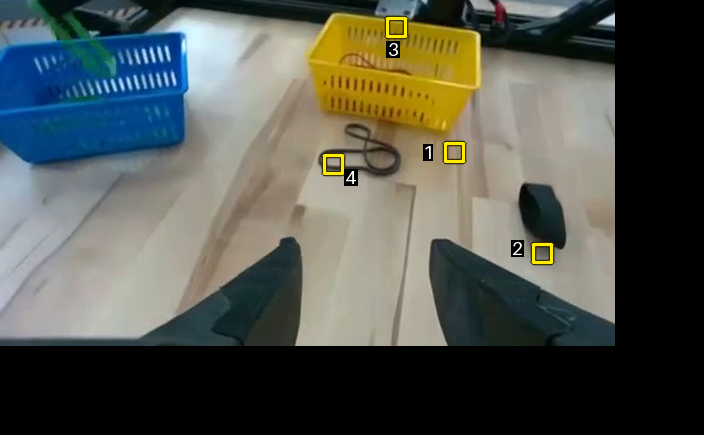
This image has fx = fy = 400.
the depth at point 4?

Approximately 0.335 m

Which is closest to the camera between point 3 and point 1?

Point 1

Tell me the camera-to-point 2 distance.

Approximately 0.265 m

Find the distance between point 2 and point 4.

Approximately 0.170 m

